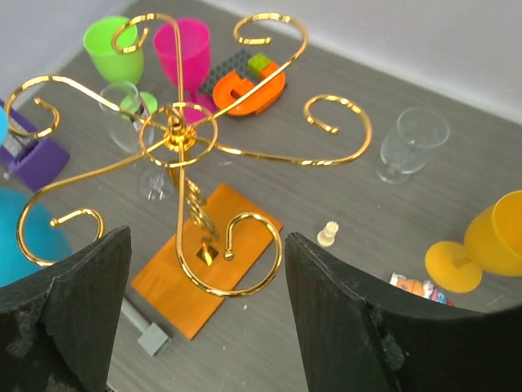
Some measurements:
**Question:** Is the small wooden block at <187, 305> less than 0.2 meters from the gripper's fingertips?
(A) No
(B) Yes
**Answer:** A

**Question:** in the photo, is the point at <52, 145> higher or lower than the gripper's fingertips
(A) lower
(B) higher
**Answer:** B

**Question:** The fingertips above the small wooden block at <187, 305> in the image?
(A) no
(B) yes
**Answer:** B

